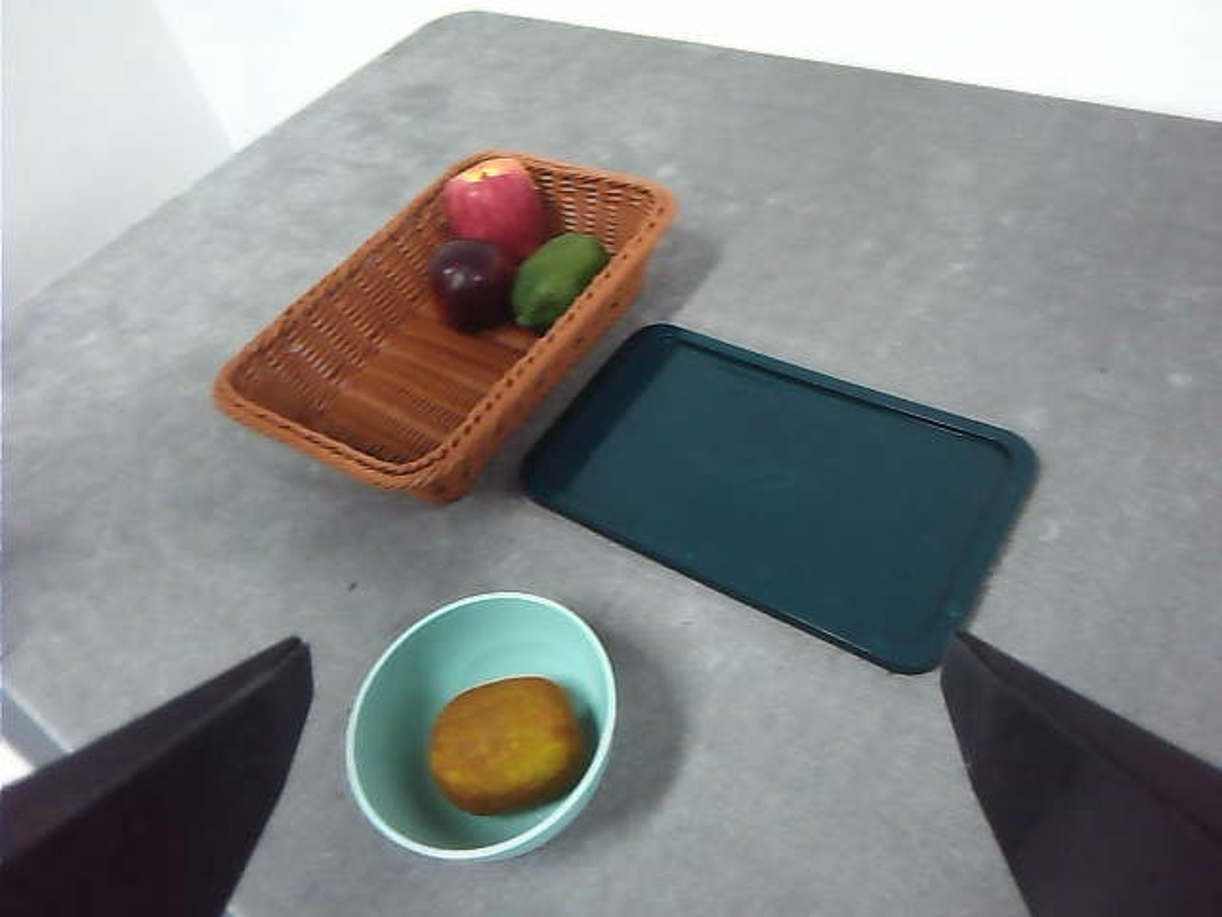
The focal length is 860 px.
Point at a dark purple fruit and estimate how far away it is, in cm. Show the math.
Position in the image: (468, 281)
Edge pixels: (466, 333), (474, 242)
Span in pixels = √((474 − 466)² + (333 − 242)²) = 91 px
Real span ≈ 6.2 cm
Distance from the camera = focal length × real span / span in pixels = 860 × 6.2 / 91 = 58.6 cm
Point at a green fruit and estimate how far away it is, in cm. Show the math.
Position in the image: (556, 281)
Edge pixels: (514, 319), (590, 236)
Span in pixels = √((590 − 514)² + (319 − 236)²) = 113 px
Real span ≈ 7.6 cm
Distance from the camera = focal length × real span / span in pixels = 860 × 7.6 / 113 = 57.8 cm
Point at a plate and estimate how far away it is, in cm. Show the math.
Position in the image: (783, 488)
Edge pixels: (589, 383), (990, 570)
Span in pixels = √((990 − 589)² + (570 − 383)²) = 442 px
Real span ≈ 26.8 cm
Distance from the camera = focal length × real span / span in pixels = 860 × 26.8 / 442 = 52.1 cm
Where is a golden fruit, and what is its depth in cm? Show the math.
Position in the image: (506, 742)
Edge pixels: (430, 771), (581, 721)
Span in pixels = √((581 − 430)² + (771 − 721)²) = 159 px
Real span ≈ 6.9 cm
Distance from the camera = focal length × real span / span in pixels = 860 × 6.9 / 159 = 37.3 cm
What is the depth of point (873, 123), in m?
0.714
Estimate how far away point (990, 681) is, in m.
0.107
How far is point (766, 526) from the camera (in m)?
0.478
